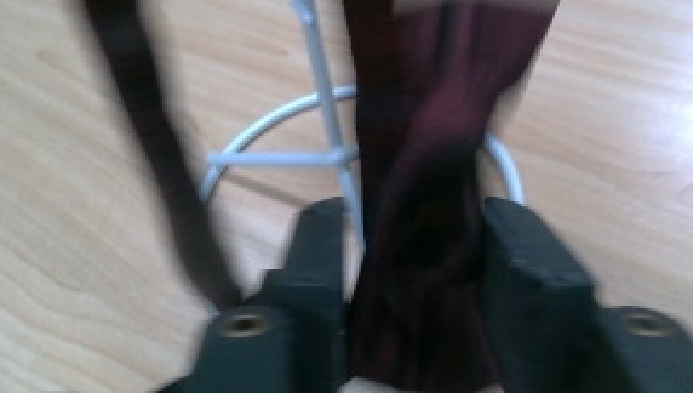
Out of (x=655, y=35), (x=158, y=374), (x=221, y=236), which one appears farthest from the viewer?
(x=655, y=35)

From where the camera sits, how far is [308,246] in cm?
9.0

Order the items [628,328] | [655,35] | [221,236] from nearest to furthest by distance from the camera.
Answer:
[628,328], [221,236], [655,35]

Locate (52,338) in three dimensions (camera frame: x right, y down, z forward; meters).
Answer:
(-0.113, 0.055, 0.205)

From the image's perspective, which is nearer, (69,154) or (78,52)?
(69,154)

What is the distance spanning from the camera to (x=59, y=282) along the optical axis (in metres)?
0.221

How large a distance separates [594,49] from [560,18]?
1.11 inches

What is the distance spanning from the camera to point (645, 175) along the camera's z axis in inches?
8.09

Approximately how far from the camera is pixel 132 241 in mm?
227

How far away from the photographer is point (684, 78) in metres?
0.232

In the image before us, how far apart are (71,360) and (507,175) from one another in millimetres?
183

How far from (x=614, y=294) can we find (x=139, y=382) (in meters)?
0.172

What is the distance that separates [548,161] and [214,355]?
18.6 centimetres

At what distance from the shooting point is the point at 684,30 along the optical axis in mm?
249

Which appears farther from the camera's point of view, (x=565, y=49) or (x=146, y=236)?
(x=565, y=49)

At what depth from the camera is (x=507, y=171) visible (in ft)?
0.707

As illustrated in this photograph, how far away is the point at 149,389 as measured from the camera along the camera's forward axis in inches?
7.37

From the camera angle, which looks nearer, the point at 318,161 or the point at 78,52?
the point at 318,161

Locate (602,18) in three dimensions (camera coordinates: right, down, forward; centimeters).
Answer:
(13.0, -9.0, 26.3)

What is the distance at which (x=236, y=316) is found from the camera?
73mm

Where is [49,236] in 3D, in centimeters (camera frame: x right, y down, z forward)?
(-13.0, 1.8, 23.6)

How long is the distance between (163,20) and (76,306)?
0.594ft

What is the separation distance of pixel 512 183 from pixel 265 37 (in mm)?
160
